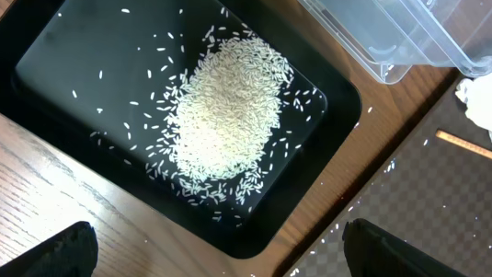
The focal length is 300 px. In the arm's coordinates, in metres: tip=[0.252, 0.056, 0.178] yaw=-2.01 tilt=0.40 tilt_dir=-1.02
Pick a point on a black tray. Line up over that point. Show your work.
Black tray: pixel (63, 36)
Going straight down, the gripper lands at: (170, 142)
Error right in the image ≈ -0.087 m
Error up in the image ≈ 0.092 m
Image right, in the arm's axes = (cos(yaw), sin(yaw)) = (cos(-2.01), sin(-2.01)) = (-0.425, -0.905)
Image up, in the arm's axes = (-sin(yaw), cos(yaw)) = (0.905, -0.425)
Move = error right * image right + error up * image up = -0.087 * (-0.425, -0.905) + 0.092 * (0.905, -0.425) = (0.120, 0.040) m
New position = tip + move = (0.252, 0.056) + (0.120, 0.040) = (0.372, 0.096) m
Length of the move = sqrt(0.120^2 + 0.040^2) = 0.126 m
Already lined up (within 0.02 m)? 0.126 >= 0.02, so no
